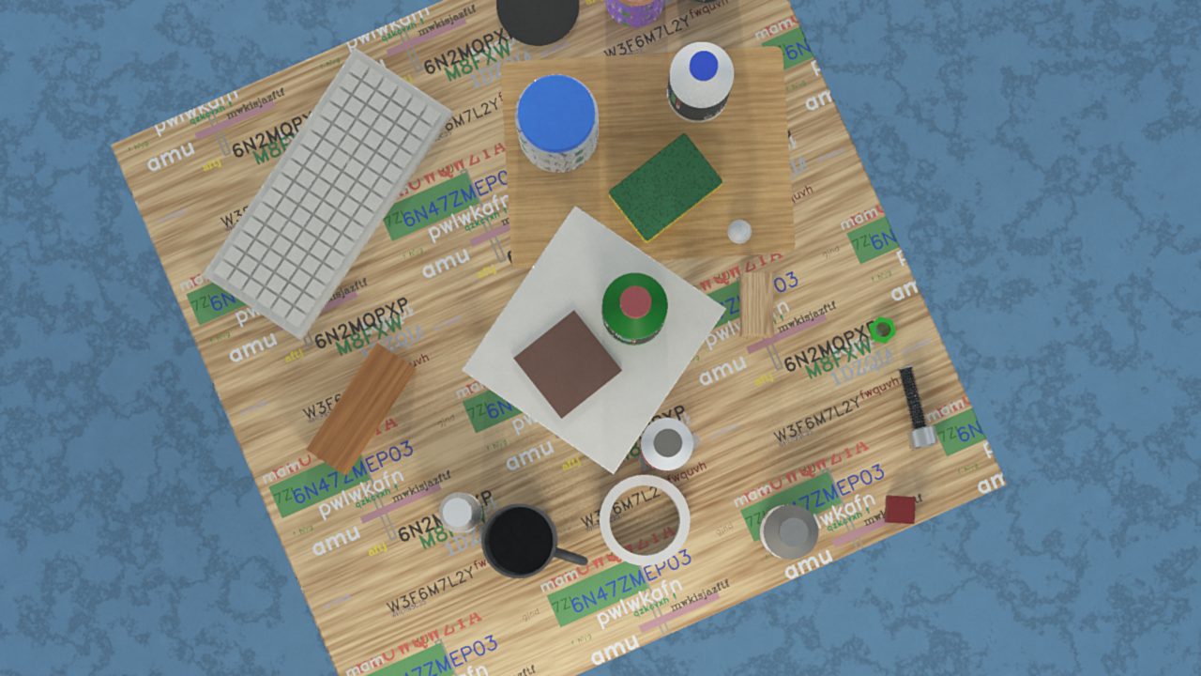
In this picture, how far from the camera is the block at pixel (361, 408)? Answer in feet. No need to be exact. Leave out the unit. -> 9
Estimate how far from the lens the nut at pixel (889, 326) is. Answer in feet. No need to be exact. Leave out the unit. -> 9
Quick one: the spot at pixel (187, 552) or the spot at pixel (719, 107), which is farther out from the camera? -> spot at pixel (187, 552)
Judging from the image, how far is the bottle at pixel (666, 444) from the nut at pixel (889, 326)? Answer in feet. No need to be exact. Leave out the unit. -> 1
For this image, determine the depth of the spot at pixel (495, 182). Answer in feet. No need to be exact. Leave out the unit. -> 9
